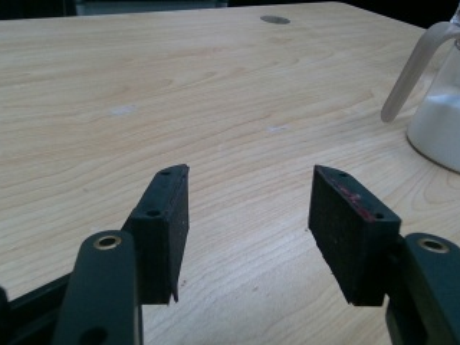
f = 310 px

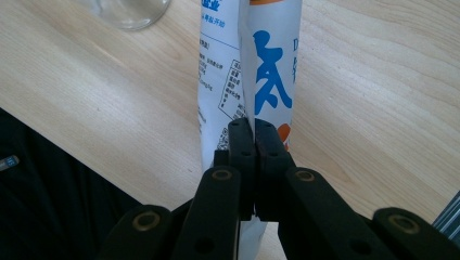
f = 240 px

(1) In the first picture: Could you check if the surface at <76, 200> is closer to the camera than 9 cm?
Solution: no
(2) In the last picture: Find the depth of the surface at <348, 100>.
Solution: 21.0 cm
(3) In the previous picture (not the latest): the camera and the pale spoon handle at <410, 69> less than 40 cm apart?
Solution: yes
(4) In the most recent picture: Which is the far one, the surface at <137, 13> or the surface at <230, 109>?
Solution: the surface at <137, 13>
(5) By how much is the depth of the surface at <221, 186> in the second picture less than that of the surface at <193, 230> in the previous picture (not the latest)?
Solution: 9.9 cm
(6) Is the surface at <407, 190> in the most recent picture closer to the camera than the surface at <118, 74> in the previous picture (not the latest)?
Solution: yes
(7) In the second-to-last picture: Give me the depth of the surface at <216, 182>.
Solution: 19.7 cm
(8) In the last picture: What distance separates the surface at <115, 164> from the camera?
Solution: 22.4 cm
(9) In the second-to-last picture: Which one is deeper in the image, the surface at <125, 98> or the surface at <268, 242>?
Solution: the surface at <125, 98>
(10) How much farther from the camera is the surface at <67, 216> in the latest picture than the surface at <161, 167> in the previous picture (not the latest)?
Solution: 7.6 cm
